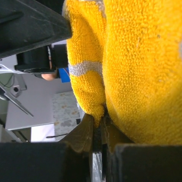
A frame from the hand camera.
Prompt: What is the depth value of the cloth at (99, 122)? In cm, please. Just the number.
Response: 11.2

